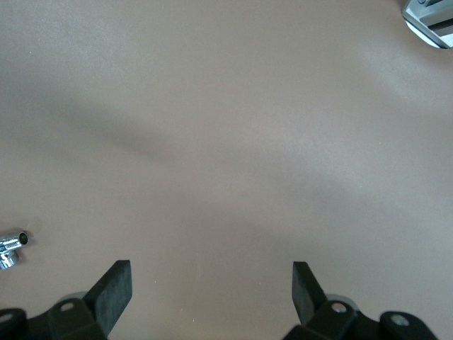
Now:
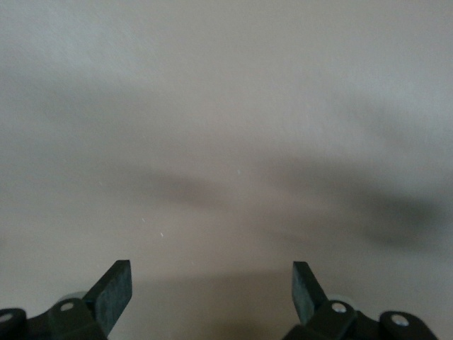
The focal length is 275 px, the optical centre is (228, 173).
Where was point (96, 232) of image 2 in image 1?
[143, 316]
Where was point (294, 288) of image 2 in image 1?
on the gripper
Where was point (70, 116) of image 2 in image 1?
[145, 234]
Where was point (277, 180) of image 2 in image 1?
[284, 291]
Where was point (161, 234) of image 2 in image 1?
[194, 321]
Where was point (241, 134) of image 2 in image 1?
[268, 261]
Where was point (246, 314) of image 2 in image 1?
out of view
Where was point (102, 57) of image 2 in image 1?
[181, 198]
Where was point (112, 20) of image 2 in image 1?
[195, 176]
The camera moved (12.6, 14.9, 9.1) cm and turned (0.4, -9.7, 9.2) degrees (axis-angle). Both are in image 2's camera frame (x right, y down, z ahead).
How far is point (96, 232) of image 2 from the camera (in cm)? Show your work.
Same point in image 1: (143, 316)
Lens distortion: small
Without the rotation = (143, 316) rotated by (-0.4, 9.7, -9.2) degrees = (215, 322)
Parallax in x = 215 − 96 = 119 px
Pixels from centre = 215 − 228 = -13 px
Depth = (focal length × move right − pixels from centre × move ahead) ÷ parallax = (275 × 12.6 − (-13) × 9.1) ÷ 119 = (3465 − (-118.3)) ÷ 119 = 3583.3 ÷ 119 = 30.1 cm
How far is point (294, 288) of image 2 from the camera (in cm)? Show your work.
Same point in image 1: it moves with the camera, so can't triangulate
Depth by eye ≈ 14.6 cm
